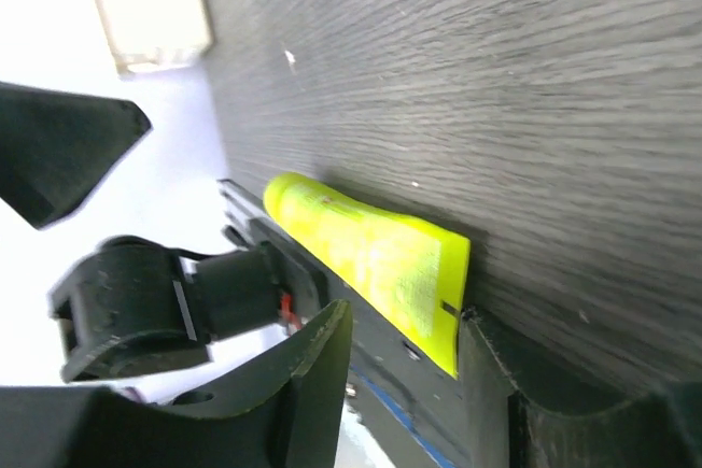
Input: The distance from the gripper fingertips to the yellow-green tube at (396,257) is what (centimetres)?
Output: 1.8
